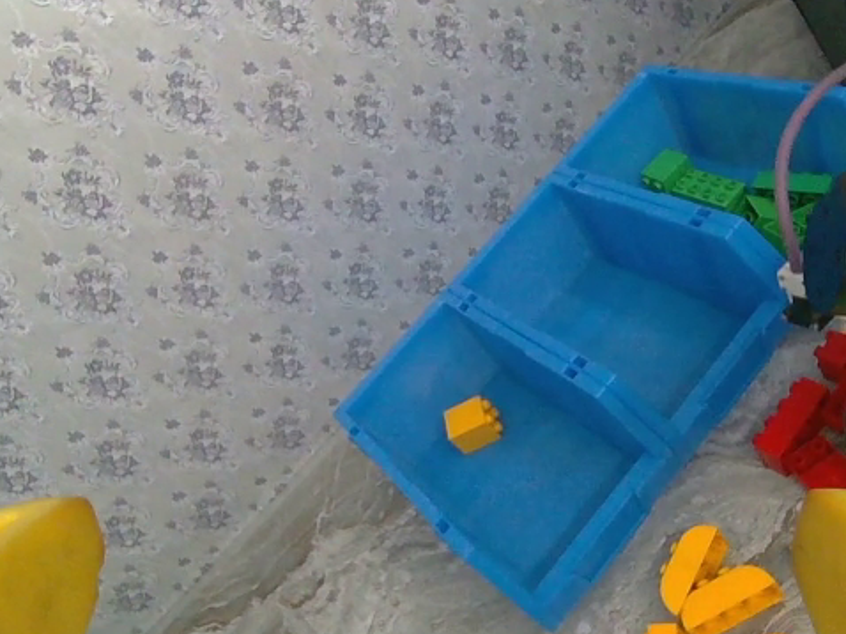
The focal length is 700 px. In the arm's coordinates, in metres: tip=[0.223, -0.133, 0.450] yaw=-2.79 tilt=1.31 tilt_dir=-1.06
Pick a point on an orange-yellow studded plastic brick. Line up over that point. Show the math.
Orange-yellow studded plastic brick: pixel (701, 549)
Where the gripper would land: below the picture
Error right in the picture ≈ -0.037 m
Error up in the picture ≈ 0.168 m
Picture right, in the arm's axes = (cos(yaw), sin(yaw)) = (cos(-2.79), sin(-2.79)) = (-0.939, -0.344)
Picture up, in the arm's axes = (-sin(yaw), cos(yaw)) = (0.344, -0.939)
Move = error right * picture right + error up * picture up = -0.037 * (-0.939, -0.344) + 0.168 * (0.344, -0.939) = (0.093, -0.145) m
Goal = tip + move = (0.223, -0.133) + (0.093, -0.145) = (0.316, -0.278) m
Distance to move = sqrt(0.093^2 + (-0.145)^2) = 0.172 m
Already lined up (within 0.02 m)? 0.172 >= 0.02, so no
